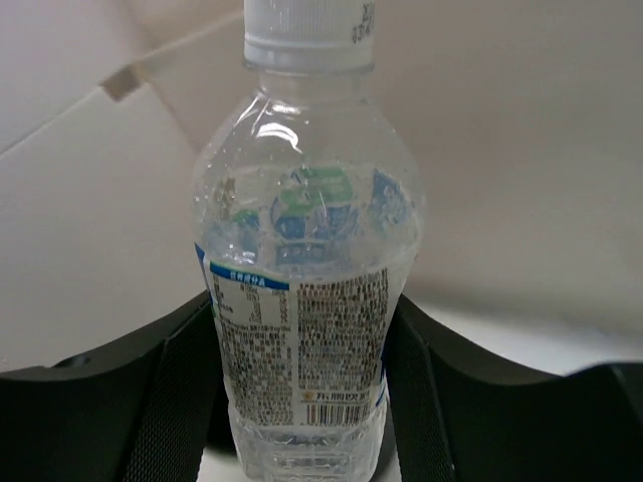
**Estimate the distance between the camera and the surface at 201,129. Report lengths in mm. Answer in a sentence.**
It's about 723 mm away.

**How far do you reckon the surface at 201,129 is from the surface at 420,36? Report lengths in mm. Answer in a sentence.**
They're about 455 mm apart.

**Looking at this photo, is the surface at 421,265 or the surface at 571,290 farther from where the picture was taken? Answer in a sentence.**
I'd go with the surface at 421,265.

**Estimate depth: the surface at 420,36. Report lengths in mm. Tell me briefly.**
Somewhere near 403 mm.

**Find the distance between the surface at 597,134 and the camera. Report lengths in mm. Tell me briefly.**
Roughly 384 mm.

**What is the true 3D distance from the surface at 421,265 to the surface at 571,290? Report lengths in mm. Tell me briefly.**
About 228 mm.

